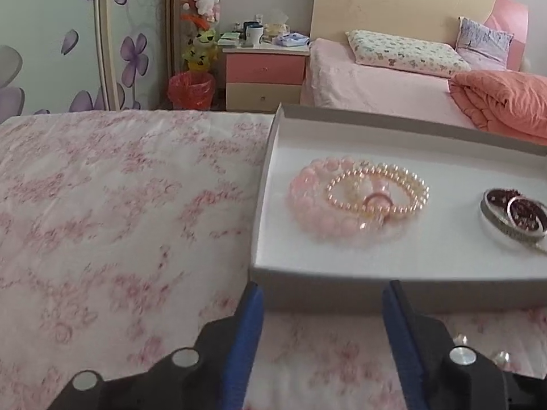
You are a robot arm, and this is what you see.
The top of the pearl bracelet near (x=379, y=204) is 1.0 inches above the bed.
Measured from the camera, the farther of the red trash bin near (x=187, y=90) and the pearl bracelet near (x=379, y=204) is the red trash bin.
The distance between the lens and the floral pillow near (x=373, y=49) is 63.9 inches.
